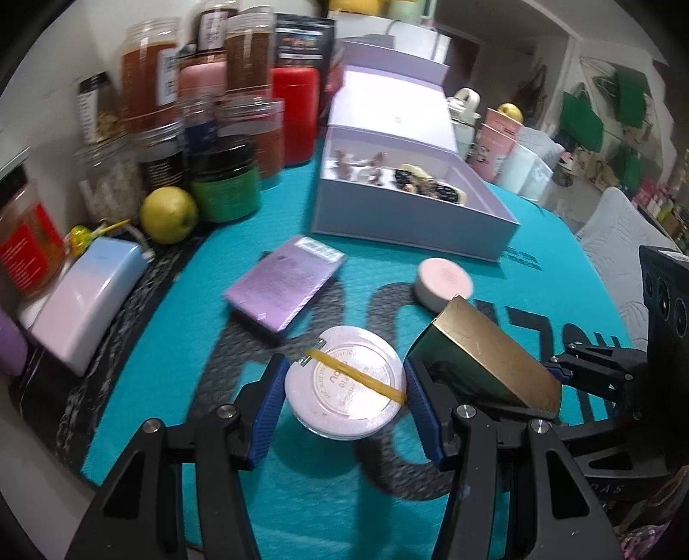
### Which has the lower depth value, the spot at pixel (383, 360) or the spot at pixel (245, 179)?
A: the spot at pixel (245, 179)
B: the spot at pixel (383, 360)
B

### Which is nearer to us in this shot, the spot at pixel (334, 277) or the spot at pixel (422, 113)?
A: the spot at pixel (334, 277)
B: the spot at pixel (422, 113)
A

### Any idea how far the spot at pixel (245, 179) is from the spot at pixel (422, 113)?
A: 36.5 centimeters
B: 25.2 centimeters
A

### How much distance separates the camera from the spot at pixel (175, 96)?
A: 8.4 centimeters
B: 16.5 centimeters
B

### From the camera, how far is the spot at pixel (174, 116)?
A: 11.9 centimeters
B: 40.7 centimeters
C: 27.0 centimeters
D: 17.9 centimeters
D

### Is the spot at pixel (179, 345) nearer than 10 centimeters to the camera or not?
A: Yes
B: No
B

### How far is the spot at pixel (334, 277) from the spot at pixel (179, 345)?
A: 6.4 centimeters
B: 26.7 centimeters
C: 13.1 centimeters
C

